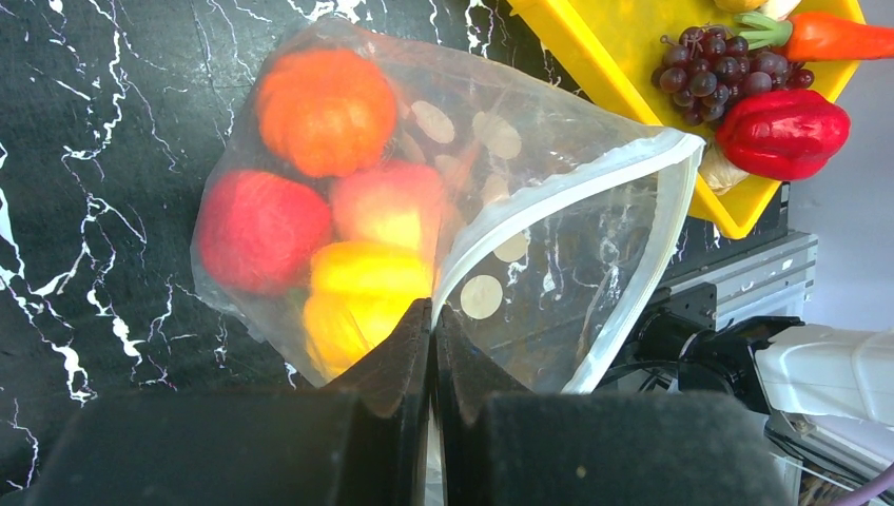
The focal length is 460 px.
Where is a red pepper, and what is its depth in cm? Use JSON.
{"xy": [780, 127], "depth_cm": 38.7}
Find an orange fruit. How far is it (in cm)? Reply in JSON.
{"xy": [326, 105], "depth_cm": 25.4}
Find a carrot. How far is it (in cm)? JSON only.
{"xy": [833, 37], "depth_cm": 41.4}
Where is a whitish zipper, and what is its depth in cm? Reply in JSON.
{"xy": [568, 191], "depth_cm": 11.7}
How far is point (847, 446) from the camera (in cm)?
52.2
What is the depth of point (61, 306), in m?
0.283
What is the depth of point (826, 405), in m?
0.332
